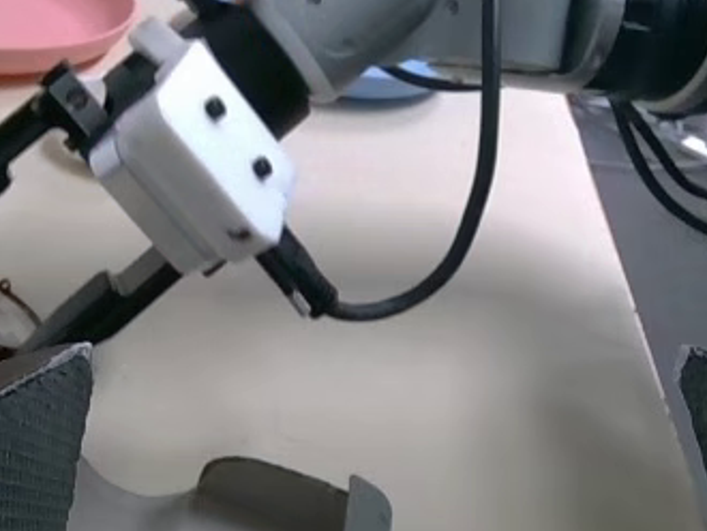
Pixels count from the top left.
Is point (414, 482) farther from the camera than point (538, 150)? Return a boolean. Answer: False
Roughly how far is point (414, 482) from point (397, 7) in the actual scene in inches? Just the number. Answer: 6
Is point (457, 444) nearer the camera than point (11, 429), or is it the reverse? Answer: point (11, 429)
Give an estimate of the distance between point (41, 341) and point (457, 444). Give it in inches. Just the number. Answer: 6
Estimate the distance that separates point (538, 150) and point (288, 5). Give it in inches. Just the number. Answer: 12
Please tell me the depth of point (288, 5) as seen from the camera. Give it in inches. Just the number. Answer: 10
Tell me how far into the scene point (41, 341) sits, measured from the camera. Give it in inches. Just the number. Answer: 11
